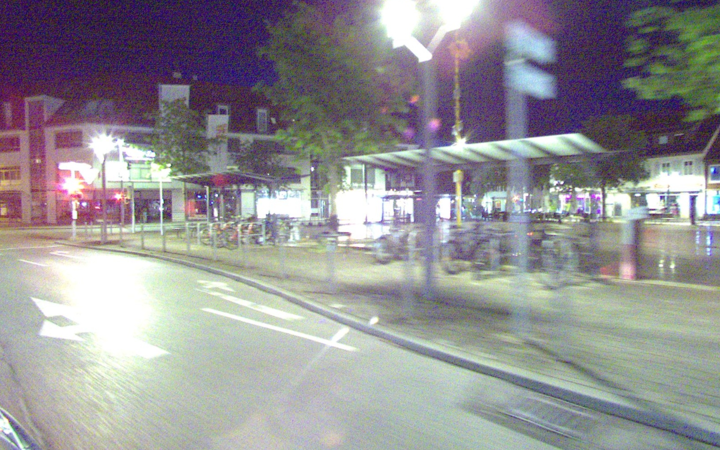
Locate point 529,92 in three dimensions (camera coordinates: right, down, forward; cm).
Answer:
(182, -139, 472)

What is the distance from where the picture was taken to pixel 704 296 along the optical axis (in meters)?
6.62

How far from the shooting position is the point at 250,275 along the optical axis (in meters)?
9.40

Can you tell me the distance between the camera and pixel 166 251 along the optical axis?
15.3 m

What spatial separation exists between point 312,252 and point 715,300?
943 centimetres

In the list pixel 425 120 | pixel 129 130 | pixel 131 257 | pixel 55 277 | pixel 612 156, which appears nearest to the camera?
pixel 425 120

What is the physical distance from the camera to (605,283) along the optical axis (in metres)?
7.83

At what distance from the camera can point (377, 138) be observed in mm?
13055

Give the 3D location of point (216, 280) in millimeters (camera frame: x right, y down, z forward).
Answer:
(-3063, 1141, 9552)

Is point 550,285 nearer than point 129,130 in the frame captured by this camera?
Yes

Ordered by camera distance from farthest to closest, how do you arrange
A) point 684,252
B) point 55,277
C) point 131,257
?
point 131,257
point 684,252
point 55,277

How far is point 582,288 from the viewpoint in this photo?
7.29 metres

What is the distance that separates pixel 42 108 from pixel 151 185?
15741mm

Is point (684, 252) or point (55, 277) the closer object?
point (55, 277)

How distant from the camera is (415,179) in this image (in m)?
65.7

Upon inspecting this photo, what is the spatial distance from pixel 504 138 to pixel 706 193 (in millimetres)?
44517

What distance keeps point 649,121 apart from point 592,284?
2025 inches

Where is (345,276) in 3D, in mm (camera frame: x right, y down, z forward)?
(-286, 970, 8637)

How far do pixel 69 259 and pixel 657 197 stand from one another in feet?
166

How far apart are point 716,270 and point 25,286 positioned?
14153 millimetres

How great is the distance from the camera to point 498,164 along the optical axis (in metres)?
9.50

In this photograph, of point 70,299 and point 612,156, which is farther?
point 612,156

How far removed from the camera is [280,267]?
10.4 m
